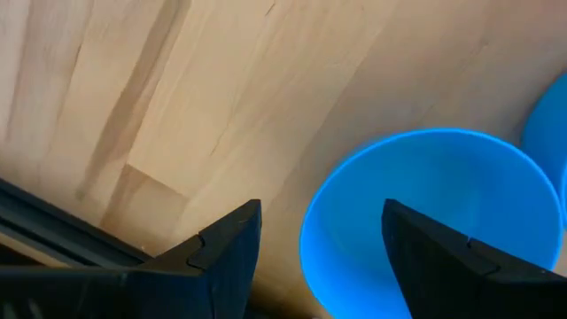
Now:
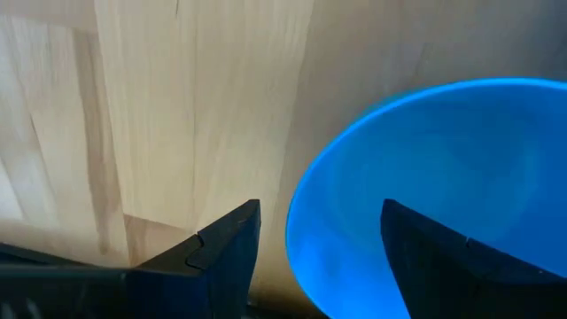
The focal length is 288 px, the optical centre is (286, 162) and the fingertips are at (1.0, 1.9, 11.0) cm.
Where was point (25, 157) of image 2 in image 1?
[49, 75]
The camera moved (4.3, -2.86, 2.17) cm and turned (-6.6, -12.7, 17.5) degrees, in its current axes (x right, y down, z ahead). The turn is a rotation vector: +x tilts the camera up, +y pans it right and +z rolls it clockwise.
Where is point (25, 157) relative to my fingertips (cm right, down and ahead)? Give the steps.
Match in image 1: (49, 75)
Lens distortion: small
Corrected for the turn = (49, 75) rotated by (6.6, 12.7, -17.5) degrees = (119, 112)
Shift in x = 119 - 25 = 94 px
Pixels from centre = 119 - 286 = -167 px
Depth = (focal length * move right - pixels from centre * move ahead) / shift = (288 * 4.3 - (-167) * 2.17) / 94 = (1238.4 - (-362.39)) / 94 = 1600.79 / 94 = 17.0 cm
Right of the camera: about -15.6 cm
Down from the camera: about -0.3 cm
Offset = (right, down, depth) - fingertips = (-15.6, -0.3, 17.0) - (1.0, 1.9, 11.0) = (-16.6, -2.2, 6.0) cm
Between the fingers? no
